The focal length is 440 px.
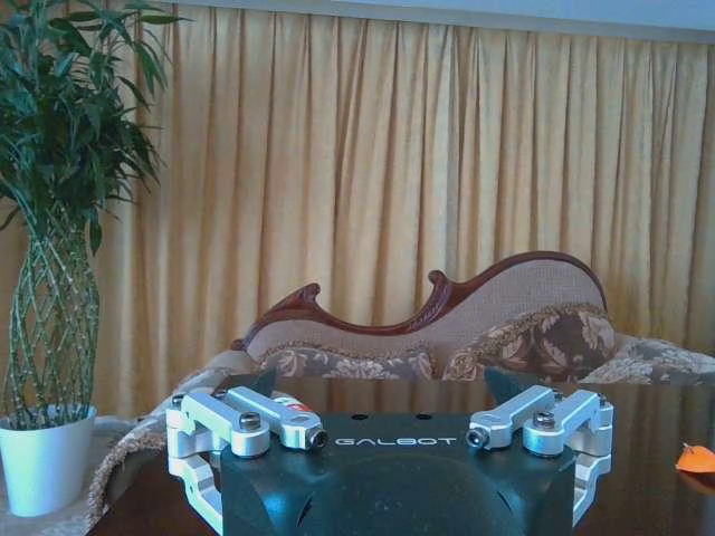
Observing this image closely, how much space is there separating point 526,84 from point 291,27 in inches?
54.41

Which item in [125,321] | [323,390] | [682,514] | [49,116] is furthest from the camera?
[125,321]

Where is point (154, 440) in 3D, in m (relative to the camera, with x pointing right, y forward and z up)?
(-0.455, 0.971, -0.371)

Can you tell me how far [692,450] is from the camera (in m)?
0.49

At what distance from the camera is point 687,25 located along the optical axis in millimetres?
2271

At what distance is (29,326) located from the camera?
5.741ft

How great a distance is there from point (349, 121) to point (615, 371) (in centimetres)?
178.6

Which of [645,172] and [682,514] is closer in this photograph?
[682,514]

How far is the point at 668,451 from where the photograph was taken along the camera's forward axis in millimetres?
532

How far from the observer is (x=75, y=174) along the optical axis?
65.71 inches

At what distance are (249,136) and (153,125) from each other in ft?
1.68

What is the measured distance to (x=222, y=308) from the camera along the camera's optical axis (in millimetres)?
2456

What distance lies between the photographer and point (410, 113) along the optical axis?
248.0 cm

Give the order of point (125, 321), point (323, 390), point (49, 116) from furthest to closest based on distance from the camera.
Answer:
point (125, 321) > point (49, 116) > point (323, 390)

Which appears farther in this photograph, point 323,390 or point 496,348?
point 496,348

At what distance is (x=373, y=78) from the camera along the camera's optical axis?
246.7 cm

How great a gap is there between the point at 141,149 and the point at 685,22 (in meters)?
2.75

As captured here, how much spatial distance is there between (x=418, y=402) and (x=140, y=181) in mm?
2237

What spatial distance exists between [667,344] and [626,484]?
153.5 centimetres

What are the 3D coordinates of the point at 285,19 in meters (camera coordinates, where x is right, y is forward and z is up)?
(-0.407, 2.404, 1.397)

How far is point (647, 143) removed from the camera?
2595mm

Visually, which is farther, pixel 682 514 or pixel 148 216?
pixel 148 216

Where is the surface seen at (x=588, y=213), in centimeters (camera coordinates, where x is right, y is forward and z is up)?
(134.4, 257.6, 35.1)
